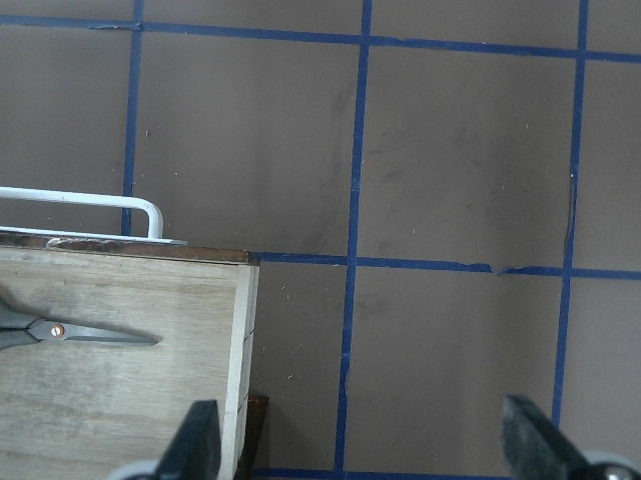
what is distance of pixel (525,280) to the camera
Approximately 50.9 cm.
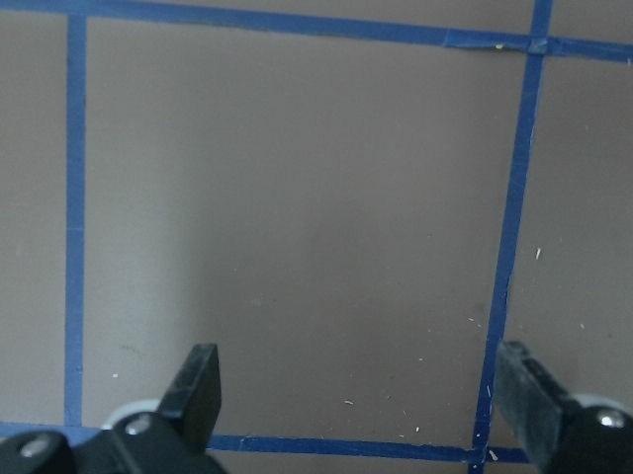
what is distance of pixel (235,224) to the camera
Approximately 25.3 cm.
